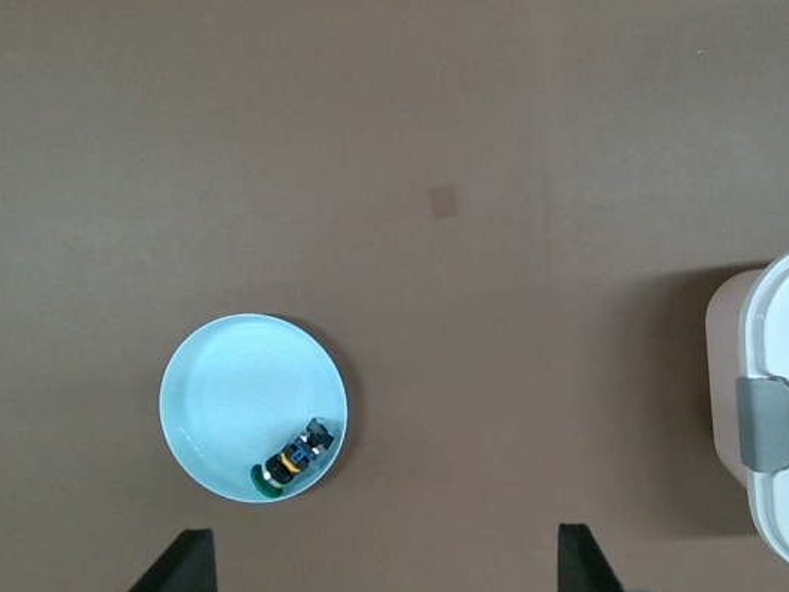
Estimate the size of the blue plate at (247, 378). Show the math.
Physical span: about 18.2 cm
Edge pixels: (253, 315), (253, 501)
Span in pixels = 501 - 315 = 186 px
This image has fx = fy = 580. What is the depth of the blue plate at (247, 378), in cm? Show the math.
Depth = focal length * physical span / span in pixels = 580 * 18.2 / 186 = 56.8 cm
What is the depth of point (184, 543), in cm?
14.0
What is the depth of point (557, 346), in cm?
54.7
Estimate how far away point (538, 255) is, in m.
0.541
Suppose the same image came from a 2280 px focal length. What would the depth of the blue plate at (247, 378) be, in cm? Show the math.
Depth = focal length * physical span / span in pixels = 2280 * 18.2 / 186 = 223.1 cm
